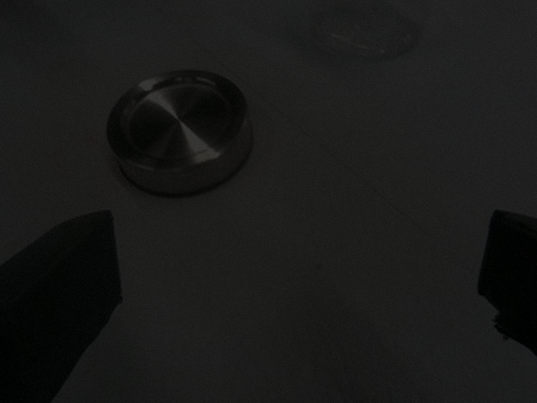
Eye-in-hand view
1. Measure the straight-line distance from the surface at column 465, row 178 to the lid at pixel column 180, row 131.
14.2 cm
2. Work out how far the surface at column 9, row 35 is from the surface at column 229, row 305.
26.0 cm
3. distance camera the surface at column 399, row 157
18.8 cm
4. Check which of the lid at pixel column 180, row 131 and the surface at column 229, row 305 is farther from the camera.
The lid at pixel column 180, row 131
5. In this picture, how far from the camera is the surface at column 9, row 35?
26.0 cm
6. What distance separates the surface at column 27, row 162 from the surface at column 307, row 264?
16.0 cm
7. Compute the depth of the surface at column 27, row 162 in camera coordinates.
19.6 cm
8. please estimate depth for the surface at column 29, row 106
22.0 cm
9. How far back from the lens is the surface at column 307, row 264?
15.9 cm
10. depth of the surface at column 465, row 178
17.9 cm
